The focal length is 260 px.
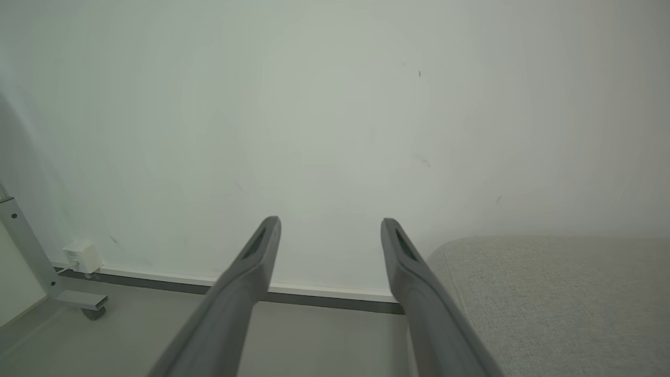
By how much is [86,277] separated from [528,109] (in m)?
1.386

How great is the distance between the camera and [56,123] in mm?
655

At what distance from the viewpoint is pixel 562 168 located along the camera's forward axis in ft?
1.608

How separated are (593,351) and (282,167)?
0.566 meters

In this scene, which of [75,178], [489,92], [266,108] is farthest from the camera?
[75,178]

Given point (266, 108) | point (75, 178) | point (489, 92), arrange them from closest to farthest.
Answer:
point (489, 92)
point (266, 108)
point (75, 178)

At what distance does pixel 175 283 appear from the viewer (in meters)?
0.835

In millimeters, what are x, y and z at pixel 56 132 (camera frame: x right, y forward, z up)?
(-754, 668, 206)

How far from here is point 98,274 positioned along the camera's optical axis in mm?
860

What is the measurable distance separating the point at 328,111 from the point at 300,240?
0.331 m

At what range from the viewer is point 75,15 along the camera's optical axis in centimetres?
52.6

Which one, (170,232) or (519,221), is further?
(170,232)

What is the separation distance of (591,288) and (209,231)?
0.784m

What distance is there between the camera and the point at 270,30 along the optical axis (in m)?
0.478

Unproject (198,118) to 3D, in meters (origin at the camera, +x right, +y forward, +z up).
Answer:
(-0.304, 0.579, 0.205)

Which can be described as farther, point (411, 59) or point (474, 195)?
point (474, 195)

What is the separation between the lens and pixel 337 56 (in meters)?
0.478

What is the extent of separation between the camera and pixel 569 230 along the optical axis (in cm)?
54.2

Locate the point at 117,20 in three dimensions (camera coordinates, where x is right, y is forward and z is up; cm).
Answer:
(-45.4, 51.7, 39.8)

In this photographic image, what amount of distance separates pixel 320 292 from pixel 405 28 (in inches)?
25.81

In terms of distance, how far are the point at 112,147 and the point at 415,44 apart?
765mm

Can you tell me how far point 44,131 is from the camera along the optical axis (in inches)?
26.58

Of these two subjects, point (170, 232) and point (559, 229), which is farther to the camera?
point (170, 232)
